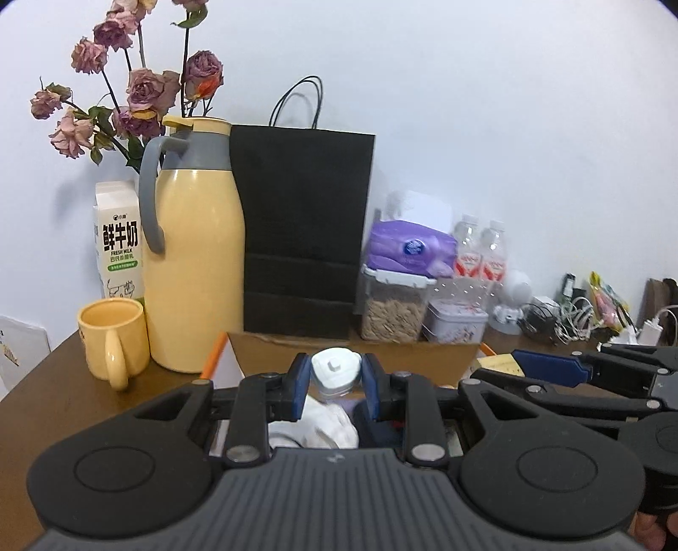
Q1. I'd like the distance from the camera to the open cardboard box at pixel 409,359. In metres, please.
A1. Looks like 0.379 m.

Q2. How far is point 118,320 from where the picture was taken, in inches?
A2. Close to 14.2 in.

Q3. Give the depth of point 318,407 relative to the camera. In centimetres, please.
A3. About 29.3 cm.

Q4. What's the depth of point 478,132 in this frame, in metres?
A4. I'd estimate 0.543 m.

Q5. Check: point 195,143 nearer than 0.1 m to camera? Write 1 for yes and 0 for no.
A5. 0

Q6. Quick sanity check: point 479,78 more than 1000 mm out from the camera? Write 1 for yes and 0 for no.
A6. 0

